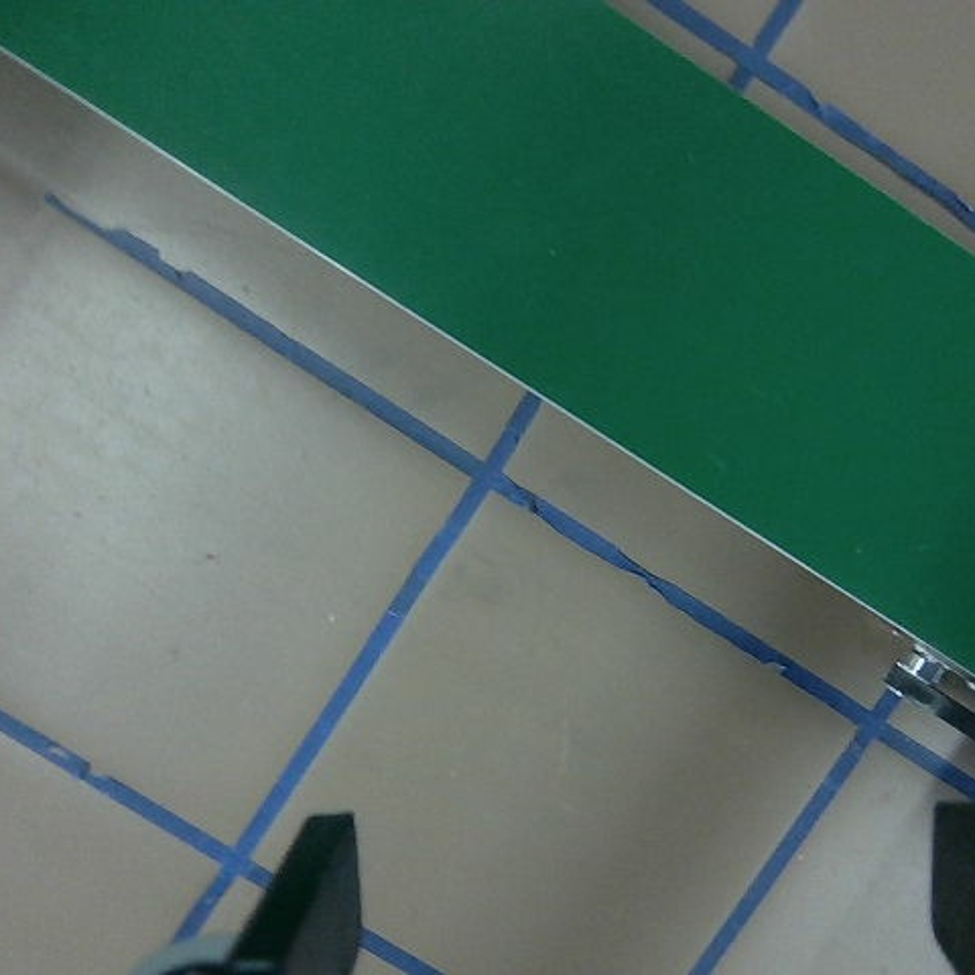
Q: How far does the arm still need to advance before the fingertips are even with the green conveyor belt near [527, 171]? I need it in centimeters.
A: 25.3 cm
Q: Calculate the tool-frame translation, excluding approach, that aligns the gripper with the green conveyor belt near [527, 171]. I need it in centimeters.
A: Left 3.0 cm, up 16.3 cm
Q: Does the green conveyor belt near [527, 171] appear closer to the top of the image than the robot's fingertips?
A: Yes
